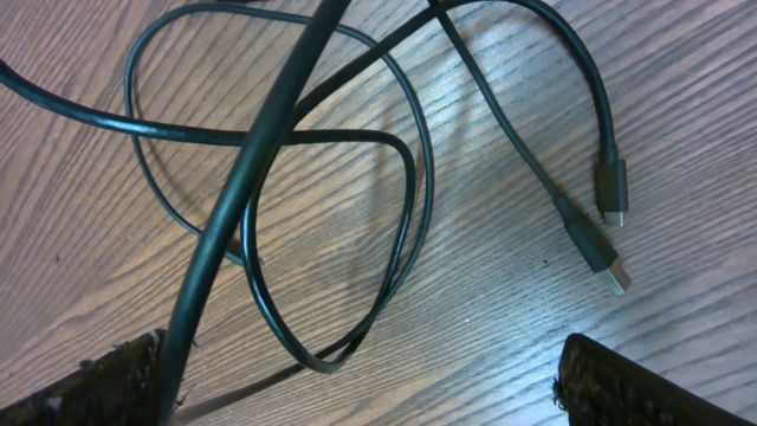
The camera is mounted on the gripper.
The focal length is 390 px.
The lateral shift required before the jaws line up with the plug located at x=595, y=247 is 0.10 meters right.
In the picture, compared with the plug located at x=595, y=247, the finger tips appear lower.
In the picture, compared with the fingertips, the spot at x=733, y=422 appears lower.
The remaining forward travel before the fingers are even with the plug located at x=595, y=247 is 0.08 meters.
